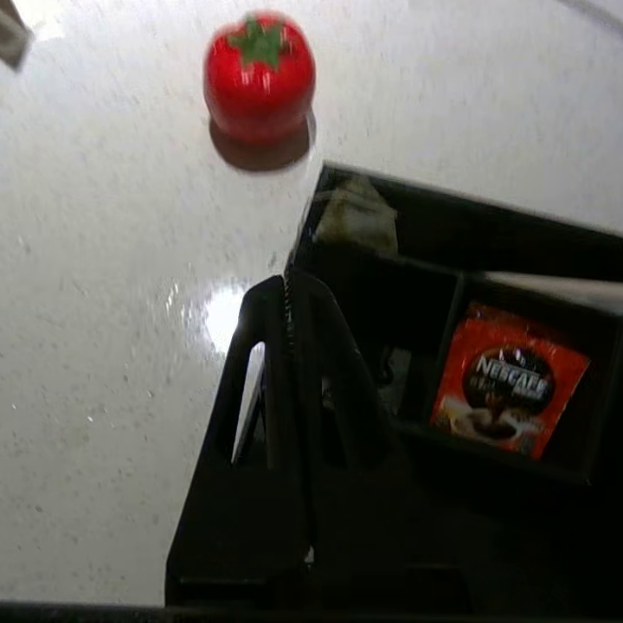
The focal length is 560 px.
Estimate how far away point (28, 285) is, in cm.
35.4
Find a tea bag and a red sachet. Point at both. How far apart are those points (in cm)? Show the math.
Tea bag: at (356, 220), depth ≈ 27.5 cm
Red sachet: at (506, 381), depth ≈ 29.4 cm
Difference in the image plane ≈ 11.7 cm
Depth difference = 29.4 - 27.5 = 1.9 cm
Distance = √(difference in the image plane² + depth difference²) = √(11.7² + 1.9²) = 11.9 cm
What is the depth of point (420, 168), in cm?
38.5
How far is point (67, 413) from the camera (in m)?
0.33
